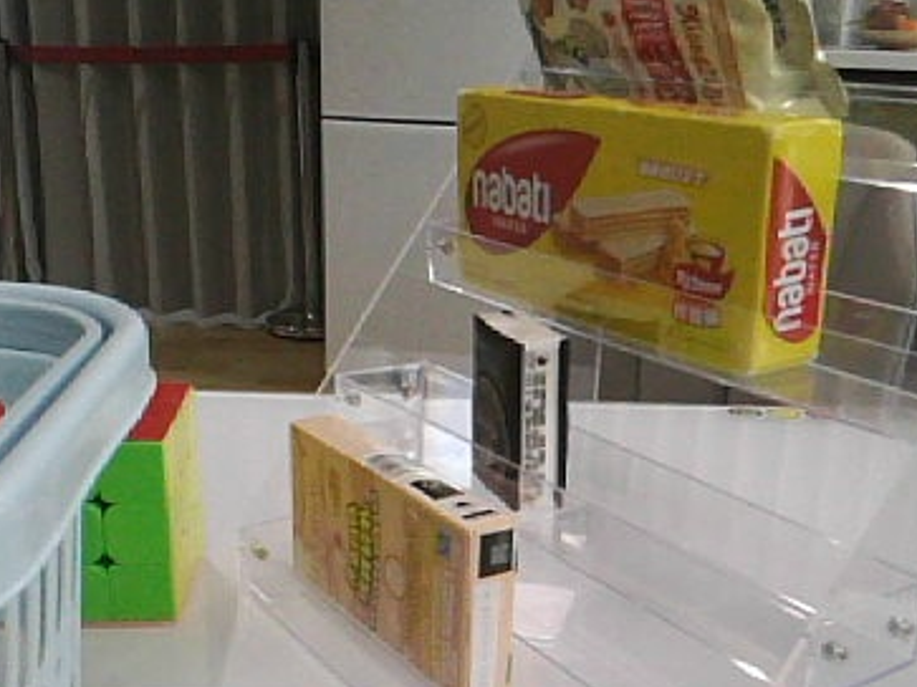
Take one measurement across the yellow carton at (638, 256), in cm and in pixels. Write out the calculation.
Actual span ≈ 9.3 cm
Edge pixels: (631, 340), (653, 104)
Span in pixels = √((653 − 631)² + (340 − 104)²) = 237 px
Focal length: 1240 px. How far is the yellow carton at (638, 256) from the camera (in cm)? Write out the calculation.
Depth = focal length × actual span / span in pixels = 1240 × 9.3 / 237 = 48.7 cm
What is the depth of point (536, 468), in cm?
51.7
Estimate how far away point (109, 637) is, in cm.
57.1
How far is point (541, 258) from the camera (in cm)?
55.2
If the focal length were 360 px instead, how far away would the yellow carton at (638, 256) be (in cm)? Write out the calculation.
Depth = focal length × actual span / span in pixels = 360 × 9.3 / 237 = 14.1 cm
